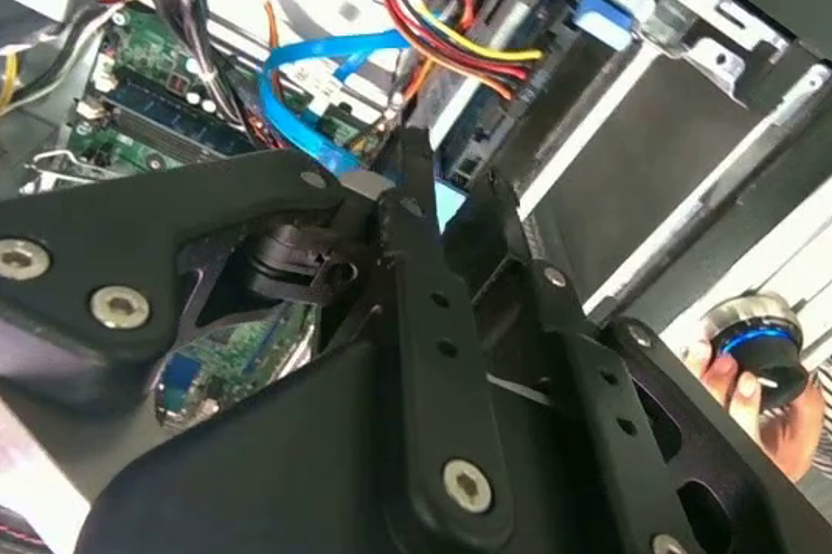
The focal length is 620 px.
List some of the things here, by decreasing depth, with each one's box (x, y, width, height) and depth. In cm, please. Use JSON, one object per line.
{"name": "green circuit board", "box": [182, 306, 130, 99], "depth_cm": 44.5}
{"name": "black cable bundle", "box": [12, 6, 94, 98], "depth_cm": 32.8}

